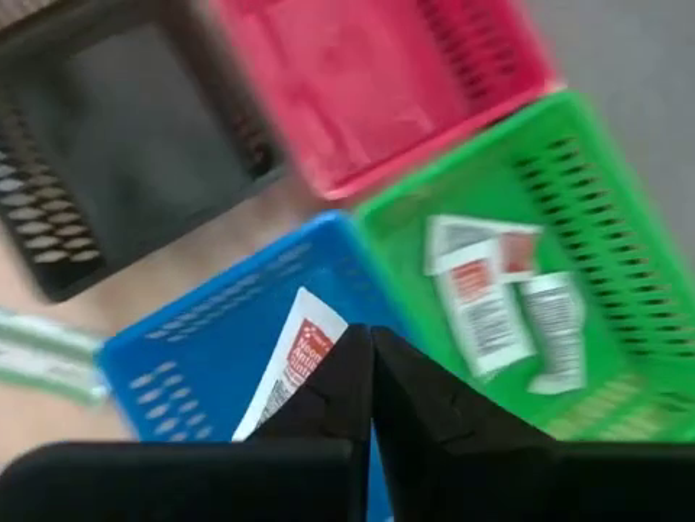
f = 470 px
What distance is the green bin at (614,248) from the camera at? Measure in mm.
I'd estimate 223 millimeters.
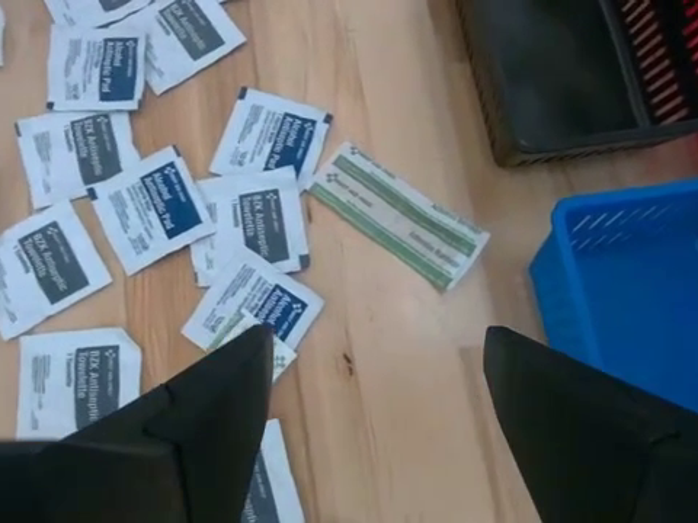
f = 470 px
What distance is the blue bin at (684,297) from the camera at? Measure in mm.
I'd estimate 233 millimeters.
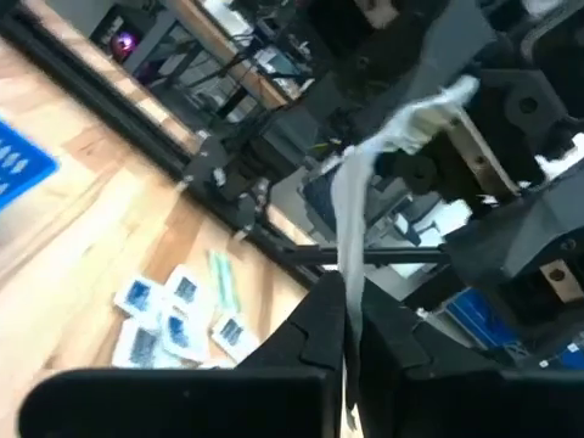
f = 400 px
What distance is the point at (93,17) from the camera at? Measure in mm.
I'd estimate 2825 millimeters.
